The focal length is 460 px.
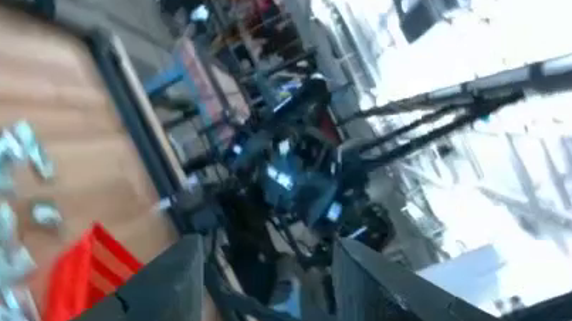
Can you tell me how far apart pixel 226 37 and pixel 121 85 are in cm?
395.8

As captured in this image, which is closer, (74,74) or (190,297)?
(190,297)

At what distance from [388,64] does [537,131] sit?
142.2cm

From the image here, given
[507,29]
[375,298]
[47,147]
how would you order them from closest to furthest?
[375,298]
[47,147]
[507,29]

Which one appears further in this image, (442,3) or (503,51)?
(442,3)

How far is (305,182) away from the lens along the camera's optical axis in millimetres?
610

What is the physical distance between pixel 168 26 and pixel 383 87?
217.8cm

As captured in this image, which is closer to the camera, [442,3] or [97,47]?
[97,47]

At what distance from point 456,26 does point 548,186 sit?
58.54 inches

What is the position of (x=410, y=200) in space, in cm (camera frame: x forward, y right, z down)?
(451.6, 116.5, 39.1)

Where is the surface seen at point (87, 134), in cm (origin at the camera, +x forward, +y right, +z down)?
(60.0, -27.1, -3.6)

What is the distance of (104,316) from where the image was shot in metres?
0.06

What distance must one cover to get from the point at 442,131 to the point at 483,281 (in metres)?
2.20

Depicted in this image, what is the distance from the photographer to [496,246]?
3.87 meters

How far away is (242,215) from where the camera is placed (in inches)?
30.29

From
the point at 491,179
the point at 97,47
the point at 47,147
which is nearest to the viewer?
the point at 47,147

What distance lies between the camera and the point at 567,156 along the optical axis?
3545 mm

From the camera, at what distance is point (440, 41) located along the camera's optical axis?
168.09 inches

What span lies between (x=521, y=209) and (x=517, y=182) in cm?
24.3

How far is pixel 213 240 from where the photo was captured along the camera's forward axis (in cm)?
77.8

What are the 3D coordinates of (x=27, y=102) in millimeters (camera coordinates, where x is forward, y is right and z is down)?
(493, -293, -66)

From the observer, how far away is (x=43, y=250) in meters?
0.40

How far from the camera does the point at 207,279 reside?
0.77 metres
